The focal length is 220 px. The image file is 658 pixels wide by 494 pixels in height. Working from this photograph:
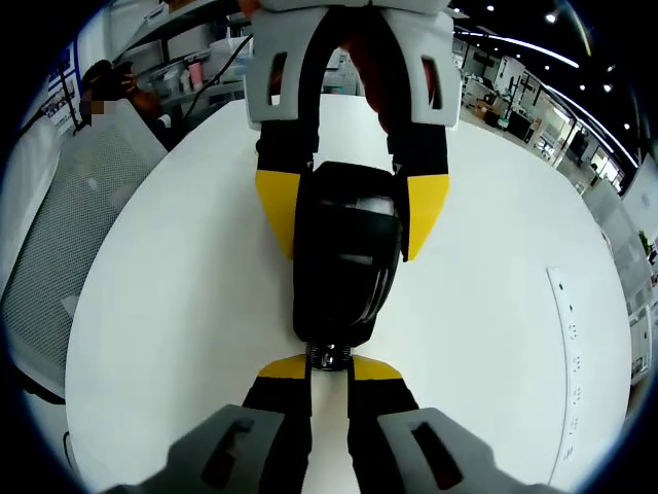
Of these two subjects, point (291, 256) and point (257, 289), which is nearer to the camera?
point (291, 256)

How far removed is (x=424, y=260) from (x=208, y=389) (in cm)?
19.2

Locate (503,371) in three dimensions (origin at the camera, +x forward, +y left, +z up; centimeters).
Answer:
(11.8, -13.9, -9.5)

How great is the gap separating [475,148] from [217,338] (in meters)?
0.483

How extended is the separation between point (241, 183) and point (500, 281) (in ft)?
0.938

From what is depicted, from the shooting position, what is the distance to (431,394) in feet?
0.372

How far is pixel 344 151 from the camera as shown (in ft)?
0.841

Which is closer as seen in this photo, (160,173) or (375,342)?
(375,342)

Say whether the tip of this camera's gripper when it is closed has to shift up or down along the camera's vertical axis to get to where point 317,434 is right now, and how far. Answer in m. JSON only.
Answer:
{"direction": "down", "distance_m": 0.048}

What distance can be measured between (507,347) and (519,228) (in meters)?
0.168

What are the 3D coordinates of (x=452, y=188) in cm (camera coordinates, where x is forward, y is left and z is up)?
(23.2, -14.8, 8.1)

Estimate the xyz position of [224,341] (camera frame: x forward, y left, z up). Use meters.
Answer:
(0.128, 0.074, -0.059)

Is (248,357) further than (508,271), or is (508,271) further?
(508,271)

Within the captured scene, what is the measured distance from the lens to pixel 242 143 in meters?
0.266

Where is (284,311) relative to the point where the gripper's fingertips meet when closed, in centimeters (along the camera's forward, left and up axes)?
(1.8, 3.7, 2.3)

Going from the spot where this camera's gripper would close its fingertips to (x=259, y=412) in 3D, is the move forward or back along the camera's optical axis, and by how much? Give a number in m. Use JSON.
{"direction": "back", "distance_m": 0.072}

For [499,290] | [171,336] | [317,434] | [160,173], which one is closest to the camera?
[317,434]

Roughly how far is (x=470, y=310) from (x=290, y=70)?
19.6 centimetres

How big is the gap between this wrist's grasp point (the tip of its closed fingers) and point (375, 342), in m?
0.026

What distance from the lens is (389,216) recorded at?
84mm

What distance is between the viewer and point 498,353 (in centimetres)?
12.7

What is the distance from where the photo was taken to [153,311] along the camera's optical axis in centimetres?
13.1

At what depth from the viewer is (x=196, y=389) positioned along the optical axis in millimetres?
105

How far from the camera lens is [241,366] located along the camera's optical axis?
0.119m

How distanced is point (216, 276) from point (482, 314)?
219 mm

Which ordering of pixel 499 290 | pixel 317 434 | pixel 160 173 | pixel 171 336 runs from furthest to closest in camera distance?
pixel 160 173 > pixel 499 290 > pixel 171 336 > pixel 317 434

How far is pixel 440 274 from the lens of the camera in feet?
0.542
